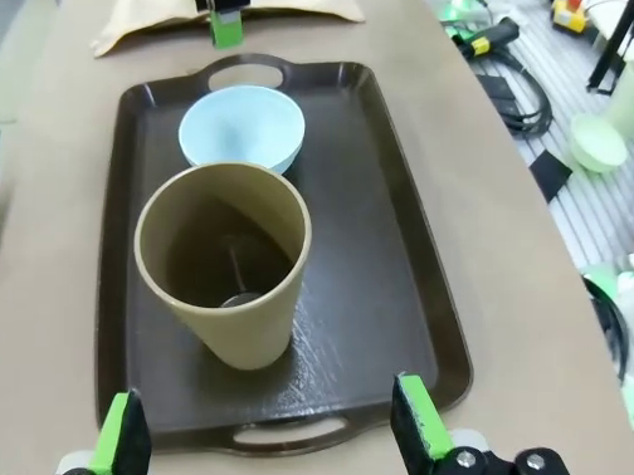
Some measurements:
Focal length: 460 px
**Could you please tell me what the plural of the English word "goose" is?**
The plural of "goose" is "geese".

**Please identify which of the spot at 273,137 and the tan-brown cup at 227,268 is nearest the camera.**
tan-brown cup at 227,268

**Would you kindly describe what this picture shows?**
A tan cup and a light blue bowl sit on a dark brown tray on a tan surface, with green-tipped gripper fingers at the bottom edge and cables and other items in the background at the right.

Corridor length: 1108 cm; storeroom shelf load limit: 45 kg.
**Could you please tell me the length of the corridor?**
The corridor is 1108 cm long.

**how far away is the dark brown tray at 376,323 from the camera in this shot
Answer in inches. Leave out the unit.**
14.5

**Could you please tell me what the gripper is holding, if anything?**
Nothing at the moment.

**what is distance between the tan-brown cup at 227,268 and the dark brown tray at 376,323
Answer in inches. Leave out the unit.**
5.1

